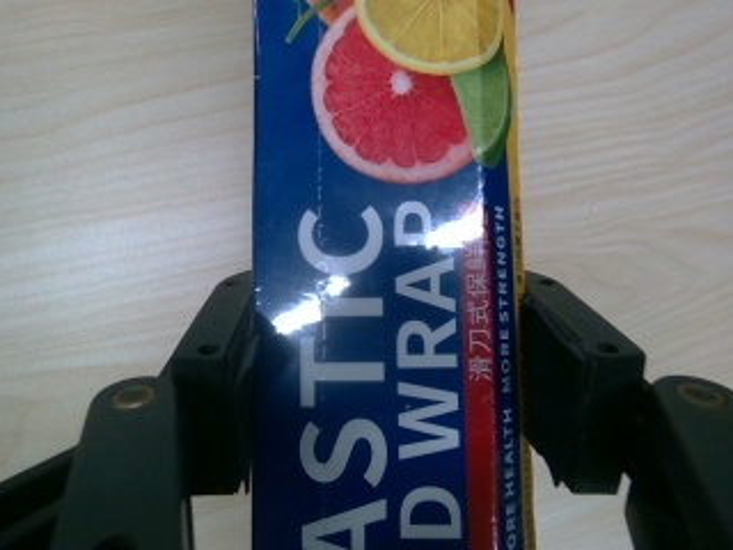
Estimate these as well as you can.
What is the distance between the camera and pixel (76, 289)? Answer in centimetres. Reply in plain English.
Around 19.9 centimetres.
Ranking pixel (134, 216) and the plastic wrap box seen at (388, 285) by distance from the camera, which comes out farther? Reply in plain English.
Looks like pixel (134, 216).
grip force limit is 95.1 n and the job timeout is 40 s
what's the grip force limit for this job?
the grip force limit is 95.1 n.
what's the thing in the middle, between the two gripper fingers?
it's a box of plastic wrap.
What's the depth to pixel (152, 184)? Answer in centimetres. Reply in plain English.
The camera is 20.6 centimetres from pixel (152, 184).
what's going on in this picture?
a black two-fingered gripper is around a blue box of plastic wrap with fruit printed on it, over a pale wood-grain surface.
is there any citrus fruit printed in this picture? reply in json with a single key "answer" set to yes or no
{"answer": "yes"}
